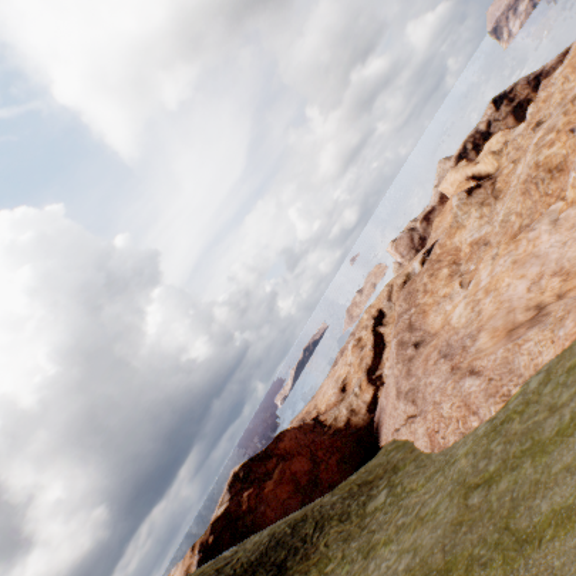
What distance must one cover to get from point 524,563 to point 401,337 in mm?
30350

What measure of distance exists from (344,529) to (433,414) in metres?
6.79

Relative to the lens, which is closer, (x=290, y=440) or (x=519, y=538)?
(x=519, y=538)

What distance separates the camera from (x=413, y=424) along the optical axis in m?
26.4

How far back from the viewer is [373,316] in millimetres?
63437

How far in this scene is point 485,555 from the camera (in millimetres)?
10211

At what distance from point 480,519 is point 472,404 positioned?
25.7 ft

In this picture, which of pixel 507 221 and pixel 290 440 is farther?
pixel 290 440

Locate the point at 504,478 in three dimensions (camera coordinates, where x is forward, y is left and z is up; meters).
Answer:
(12.30, -5.92, -5.15)

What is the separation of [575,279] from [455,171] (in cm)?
5878

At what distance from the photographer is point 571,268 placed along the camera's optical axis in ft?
64.2

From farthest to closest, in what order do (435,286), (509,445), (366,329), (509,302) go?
(366,329)
(435,286)
(509,302)
(509,445)

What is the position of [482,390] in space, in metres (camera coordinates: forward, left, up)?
(18.58, -8.11, -4.18)

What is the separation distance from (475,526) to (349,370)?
5032cm

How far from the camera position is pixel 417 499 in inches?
711

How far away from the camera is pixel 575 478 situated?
9122 millimetres

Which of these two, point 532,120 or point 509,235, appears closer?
point 509,235

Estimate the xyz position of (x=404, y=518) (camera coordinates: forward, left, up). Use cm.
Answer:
(1749, -451, -872)

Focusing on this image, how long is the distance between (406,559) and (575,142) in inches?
926

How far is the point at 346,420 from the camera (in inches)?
1868

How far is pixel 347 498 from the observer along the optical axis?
2442 cm

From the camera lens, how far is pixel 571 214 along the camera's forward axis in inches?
872

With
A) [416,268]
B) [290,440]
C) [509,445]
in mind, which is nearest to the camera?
[509,445]
